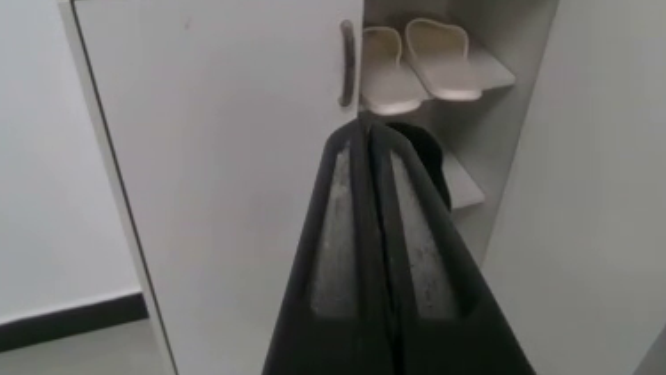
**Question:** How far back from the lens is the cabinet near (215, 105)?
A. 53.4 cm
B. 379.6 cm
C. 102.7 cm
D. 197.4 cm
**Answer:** A

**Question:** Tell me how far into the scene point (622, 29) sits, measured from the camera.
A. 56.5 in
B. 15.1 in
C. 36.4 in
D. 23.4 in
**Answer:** D

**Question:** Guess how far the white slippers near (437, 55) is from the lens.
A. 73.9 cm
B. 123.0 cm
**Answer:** A

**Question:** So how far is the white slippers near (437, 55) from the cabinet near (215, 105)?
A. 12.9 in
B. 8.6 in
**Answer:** A

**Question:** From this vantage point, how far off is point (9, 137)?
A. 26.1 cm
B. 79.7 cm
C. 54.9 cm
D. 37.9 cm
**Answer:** B

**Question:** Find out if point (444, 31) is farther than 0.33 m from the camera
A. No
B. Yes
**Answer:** B

